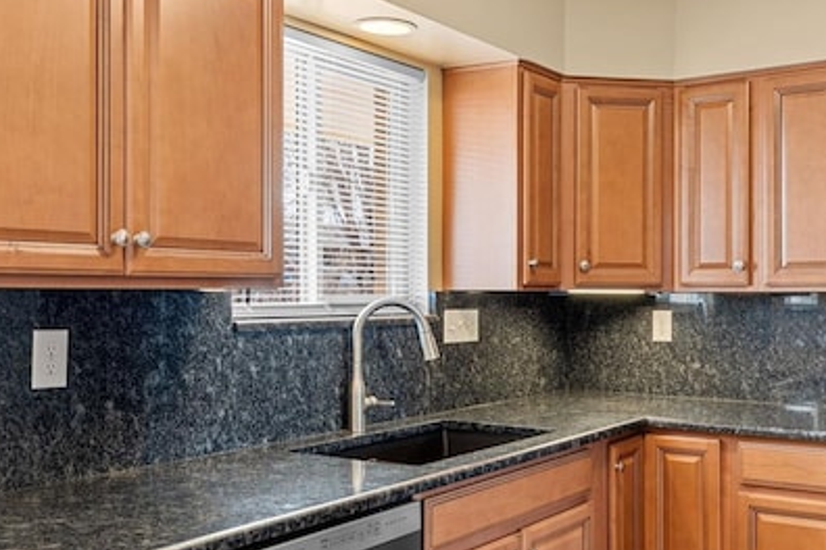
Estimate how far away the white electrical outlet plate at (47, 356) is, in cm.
188.7
